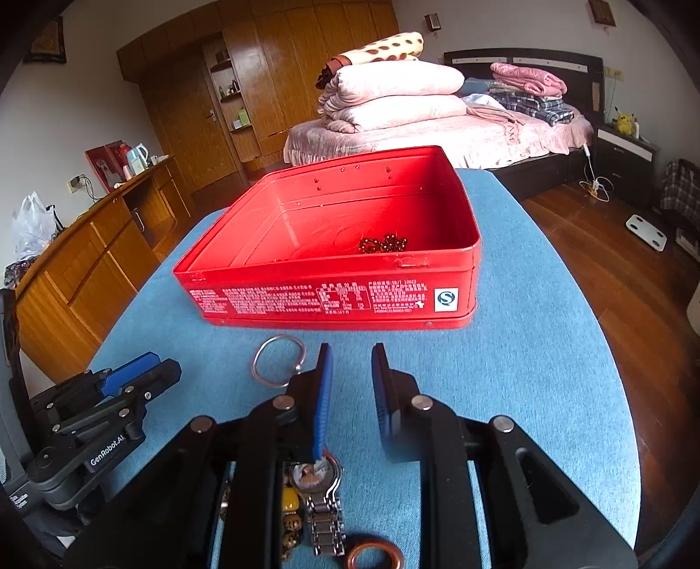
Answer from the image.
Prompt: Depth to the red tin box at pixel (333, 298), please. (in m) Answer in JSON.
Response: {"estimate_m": 0.181}

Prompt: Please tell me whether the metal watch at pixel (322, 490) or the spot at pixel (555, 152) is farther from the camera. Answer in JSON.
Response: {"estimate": "spot at pixel (555, 152)"}

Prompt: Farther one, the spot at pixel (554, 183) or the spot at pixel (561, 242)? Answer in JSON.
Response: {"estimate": "spot at pixel (554, 183)"}

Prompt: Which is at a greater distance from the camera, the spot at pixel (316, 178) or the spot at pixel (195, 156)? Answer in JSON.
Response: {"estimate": "spot at pixel (195, 156)"}

